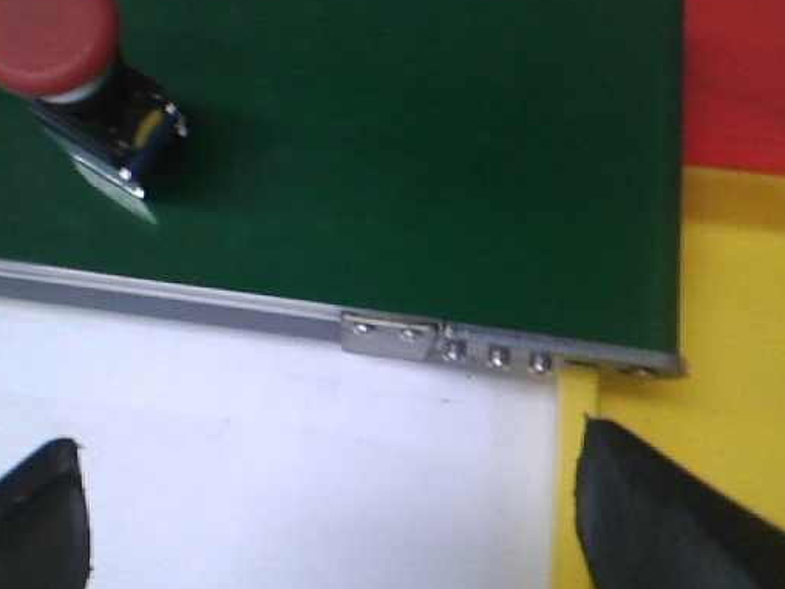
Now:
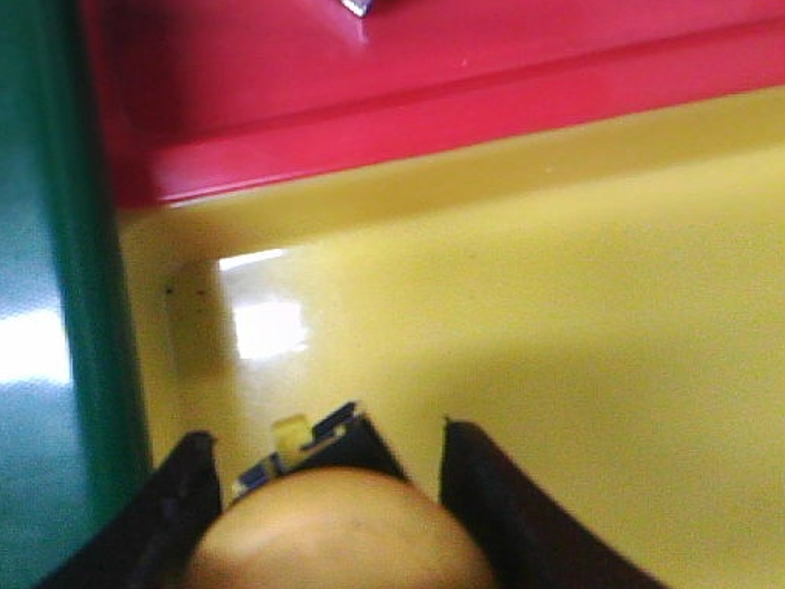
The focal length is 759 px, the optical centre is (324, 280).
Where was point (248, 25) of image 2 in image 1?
[712, 84]
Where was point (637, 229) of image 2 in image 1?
out of view
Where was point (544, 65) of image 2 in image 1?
out of view
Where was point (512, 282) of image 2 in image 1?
out of view
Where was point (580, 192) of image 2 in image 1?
out of view
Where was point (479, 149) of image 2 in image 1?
out of view
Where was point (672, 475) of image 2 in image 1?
out of view
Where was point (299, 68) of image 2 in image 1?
[742, 119]
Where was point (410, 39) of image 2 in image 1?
out of view
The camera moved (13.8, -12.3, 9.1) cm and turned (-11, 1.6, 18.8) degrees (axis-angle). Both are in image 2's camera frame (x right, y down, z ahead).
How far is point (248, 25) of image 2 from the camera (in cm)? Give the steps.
Same point in image 1: (712, 84)
Lens distortion: small
Without the rotation = (712, 84) rotated by (11, -1.6, -18.8) degrees = (604, -200)
Disparity in x = 604 - 248 = 356 px
Pixels from centre = 604 - 324 = 280 px
Depth = (focal length * move right - pixels from centre * move ahead) / disparity = (759 * 13.8 - 280 * 9.1) / 356 = (10474.2 - 2548) / 356 = 7926.2 / 356 = 22.3 cm
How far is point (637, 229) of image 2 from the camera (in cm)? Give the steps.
Same point in image 1: out of view, so can't triangulate
Estimated depth ~ 21.7 cm
